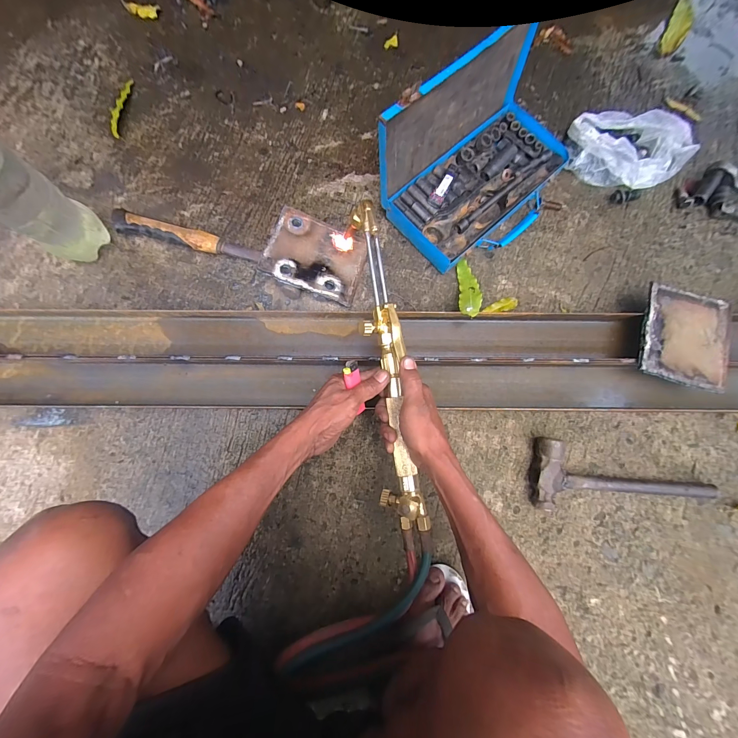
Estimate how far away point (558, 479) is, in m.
0.466
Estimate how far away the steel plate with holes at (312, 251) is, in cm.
52.8
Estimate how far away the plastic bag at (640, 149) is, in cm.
56.2
